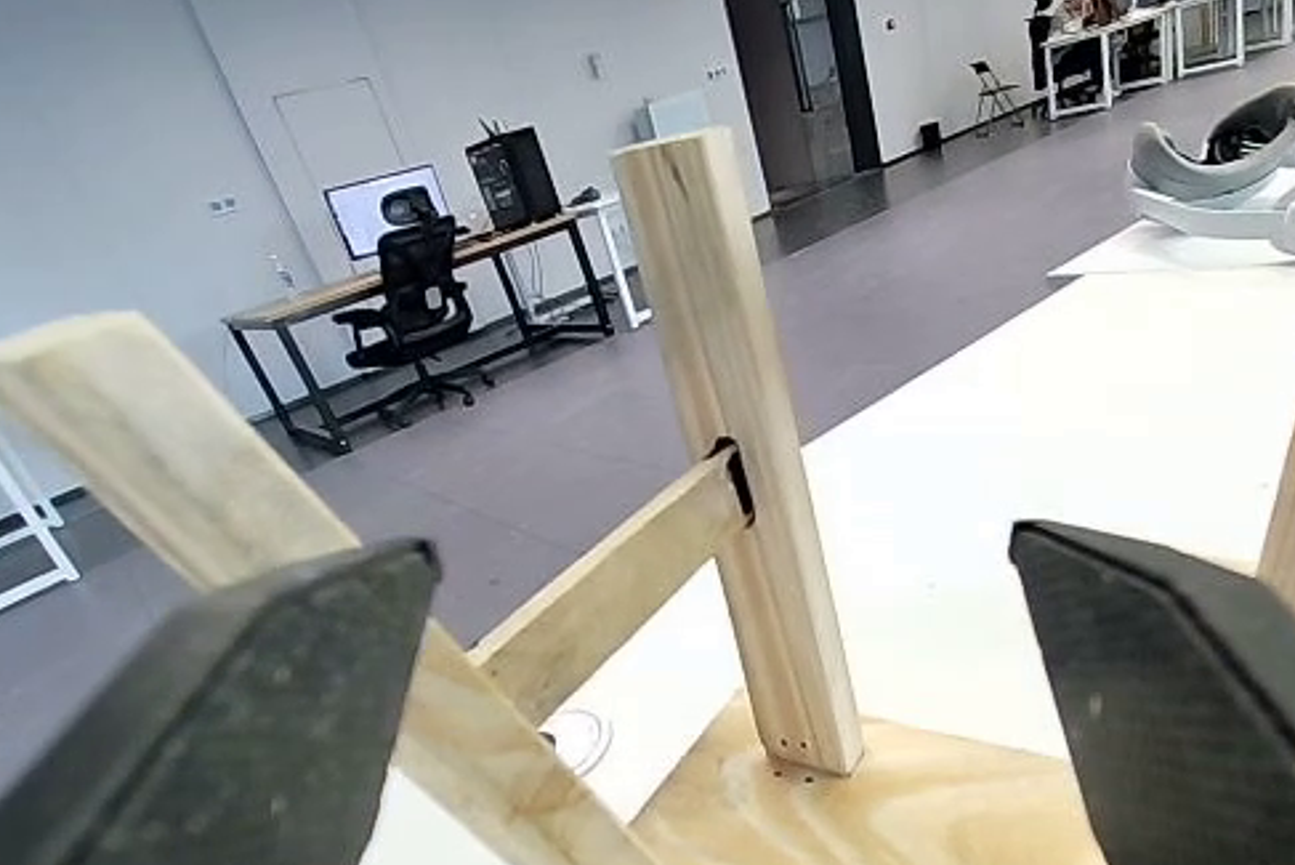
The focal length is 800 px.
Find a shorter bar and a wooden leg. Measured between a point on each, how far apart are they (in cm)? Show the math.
Shorter bar: at (575, 624), depth ≈ 19.1 cm
Wooden leg: at (682, 187), depth ≈ 20.0 cm
Offset across the image ≈ 11.0 cm
Depth offset = 20.0 - 19.1 = 0.9 cm
Straight-line distance = √(offset across the image² + depth offset²) = √(11.0² + 0.9²) = 11.0 cm
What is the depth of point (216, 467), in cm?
11.9
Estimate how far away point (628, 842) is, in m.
0.191
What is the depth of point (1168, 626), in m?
0.067
